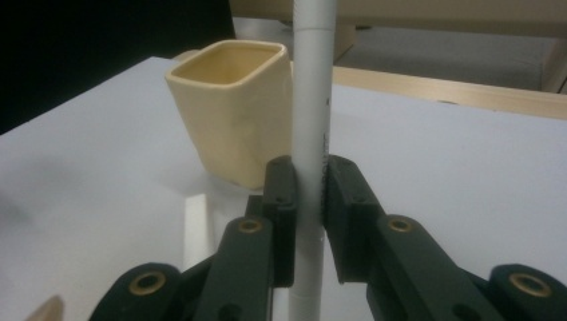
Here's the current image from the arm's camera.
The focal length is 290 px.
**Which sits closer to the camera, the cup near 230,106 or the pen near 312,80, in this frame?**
pen

